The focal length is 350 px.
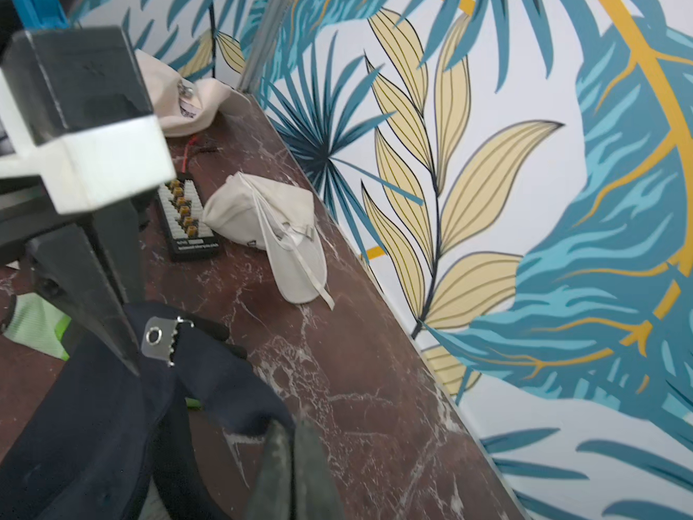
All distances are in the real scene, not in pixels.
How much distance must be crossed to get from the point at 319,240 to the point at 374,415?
259 millimetres

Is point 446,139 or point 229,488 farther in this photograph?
point 446,139

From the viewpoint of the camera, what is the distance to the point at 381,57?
2.008ft

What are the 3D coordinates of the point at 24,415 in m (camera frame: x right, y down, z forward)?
(-0.278, 0.126, 0.271)

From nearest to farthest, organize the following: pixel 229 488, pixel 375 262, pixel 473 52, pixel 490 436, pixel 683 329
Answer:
pixel 229 488
pixel 683 329
pixel 473 52
pixel 490 436
pixel 375 262

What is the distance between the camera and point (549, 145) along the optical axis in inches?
19.30

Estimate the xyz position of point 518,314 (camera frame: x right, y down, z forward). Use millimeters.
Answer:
(232, 68, 544)

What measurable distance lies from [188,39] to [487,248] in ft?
2.280

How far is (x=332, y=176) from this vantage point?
71.9 cm

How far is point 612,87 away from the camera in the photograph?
1.458 feet

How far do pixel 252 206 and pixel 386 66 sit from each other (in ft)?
1.153

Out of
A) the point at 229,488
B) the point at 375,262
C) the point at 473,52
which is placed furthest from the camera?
the point at 375,262

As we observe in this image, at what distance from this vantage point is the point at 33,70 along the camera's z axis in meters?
0.076

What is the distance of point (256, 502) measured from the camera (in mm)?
67

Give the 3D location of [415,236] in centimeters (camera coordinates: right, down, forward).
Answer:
(11.0, -4.0, 62.3)

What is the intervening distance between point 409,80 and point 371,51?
0.097m

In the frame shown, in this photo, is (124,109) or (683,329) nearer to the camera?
(124,109)

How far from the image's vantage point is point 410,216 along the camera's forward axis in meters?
0.624

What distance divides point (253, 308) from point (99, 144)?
1.300ft

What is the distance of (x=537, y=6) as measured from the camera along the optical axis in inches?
18.55

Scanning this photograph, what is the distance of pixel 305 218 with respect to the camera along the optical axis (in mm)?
581

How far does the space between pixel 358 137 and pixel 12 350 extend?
0.585 meters

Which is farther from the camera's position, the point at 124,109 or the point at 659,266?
the point at 659,266
